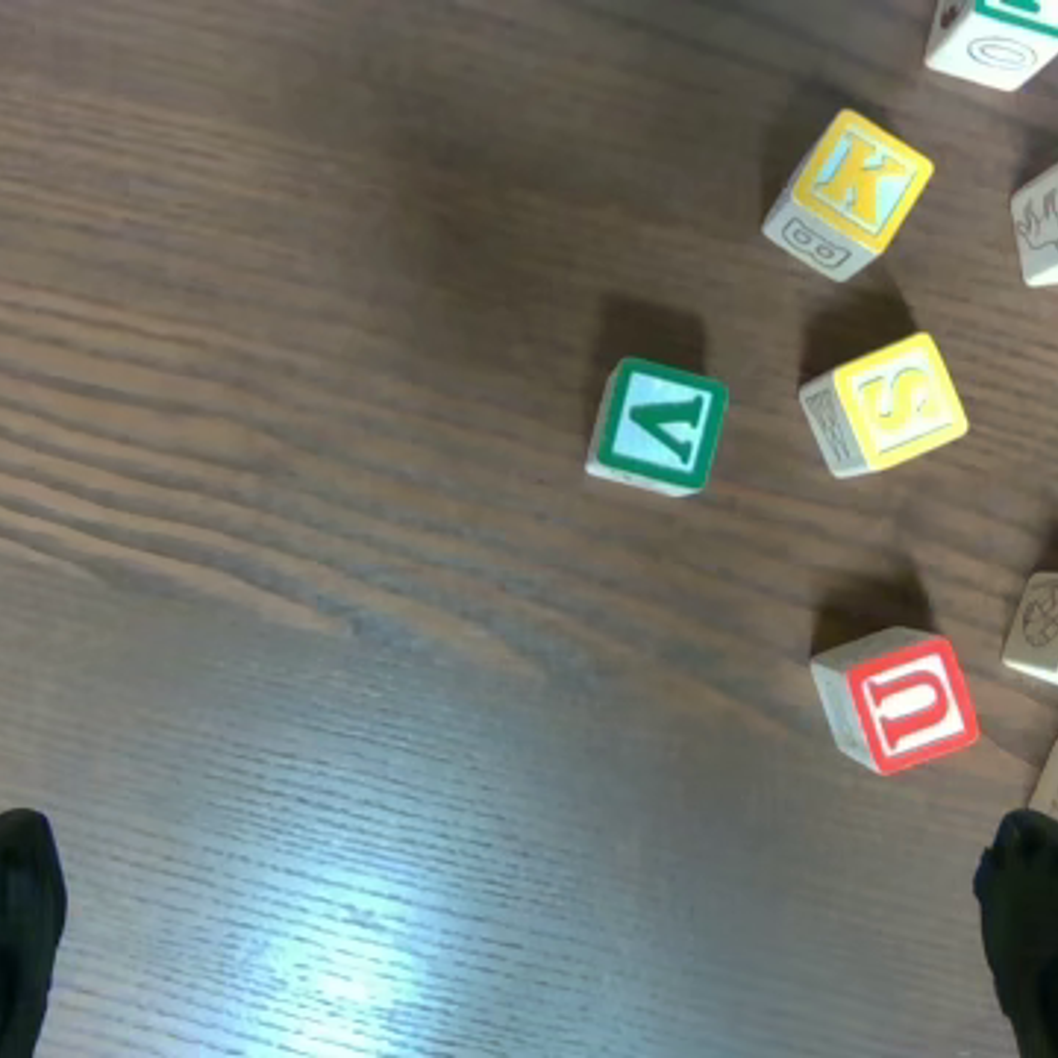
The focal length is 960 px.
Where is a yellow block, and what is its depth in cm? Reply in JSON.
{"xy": [862, 180], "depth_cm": 26.0}
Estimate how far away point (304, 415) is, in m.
0.286
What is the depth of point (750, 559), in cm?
28.7
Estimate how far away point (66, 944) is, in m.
0.281
